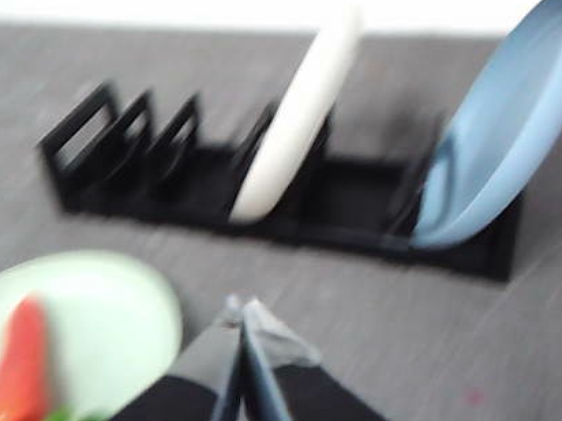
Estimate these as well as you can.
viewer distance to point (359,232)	50.4 cm
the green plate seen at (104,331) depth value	45.8 cm
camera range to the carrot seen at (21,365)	40.0 cm
